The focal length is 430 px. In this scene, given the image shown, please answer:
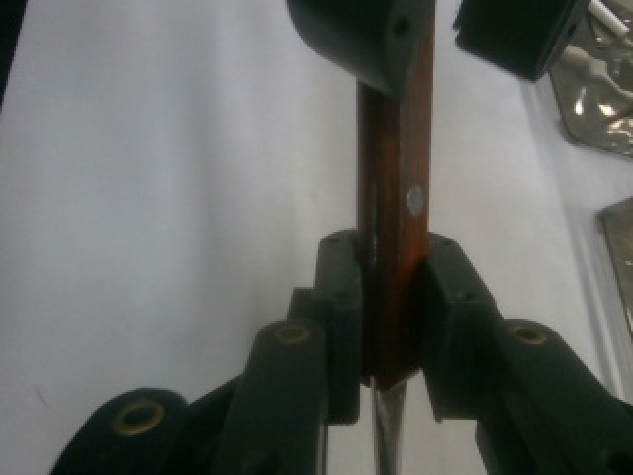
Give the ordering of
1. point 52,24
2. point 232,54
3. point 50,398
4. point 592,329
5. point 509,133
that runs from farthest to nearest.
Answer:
1. point 509,133
2. point 592,329
3. point 232,54
4. point 52,24
5. point 50,398

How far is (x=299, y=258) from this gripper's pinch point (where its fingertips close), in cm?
3.5

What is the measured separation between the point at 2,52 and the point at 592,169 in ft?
0.86

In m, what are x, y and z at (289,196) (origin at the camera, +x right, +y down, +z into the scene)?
(-0.009, -0.013, 0.144)

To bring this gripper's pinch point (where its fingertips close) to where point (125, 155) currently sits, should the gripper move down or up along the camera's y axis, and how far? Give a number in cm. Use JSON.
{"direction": "up", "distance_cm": 3.0}

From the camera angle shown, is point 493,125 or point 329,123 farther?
point 493,125

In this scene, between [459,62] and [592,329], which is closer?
[592,329]

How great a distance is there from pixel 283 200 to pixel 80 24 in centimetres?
8.0

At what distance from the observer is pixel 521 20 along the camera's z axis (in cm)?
7.6

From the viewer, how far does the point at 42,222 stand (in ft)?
0.37

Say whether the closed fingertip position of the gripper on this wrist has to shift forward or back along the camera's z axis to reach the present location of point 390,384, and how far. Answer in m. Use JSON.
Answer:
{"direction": "back", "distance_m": 0.031}

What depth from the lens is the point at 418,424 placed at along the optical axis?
136 millimetres

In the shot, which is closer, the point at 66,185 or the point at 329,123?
the point at 66,185

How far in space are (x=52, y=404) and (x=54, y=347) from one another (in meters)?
0.01

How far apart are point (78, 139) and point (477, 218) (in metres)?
0.15

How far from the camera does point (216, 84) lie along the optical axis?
5.78 inches

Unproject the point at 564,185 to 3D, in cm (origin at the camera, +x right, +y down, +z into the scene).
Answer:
(12.9, -2.7, 21.3)

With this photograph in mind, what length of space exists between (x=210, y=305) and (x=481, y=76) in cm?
17.8

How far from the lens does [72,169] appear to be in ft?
0.39

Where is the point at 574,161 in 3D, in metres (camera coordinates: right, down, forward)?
(0.141, -0.042, 0.225)

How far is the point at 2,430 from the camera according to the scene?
9.7 cm

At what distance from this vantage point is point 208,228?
13.0 cm

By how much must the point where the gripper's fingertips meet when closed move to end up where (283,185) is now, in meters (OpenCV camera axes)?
(-0.028, -0.024, 0.033)

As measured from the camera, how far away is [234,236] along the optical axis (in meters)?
0.13

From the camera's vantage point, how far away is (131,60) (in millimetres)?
137

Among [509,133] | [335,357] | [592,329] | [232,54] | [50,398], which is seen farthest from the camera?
[509,133]

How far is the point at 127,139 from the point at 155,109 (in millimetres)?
14
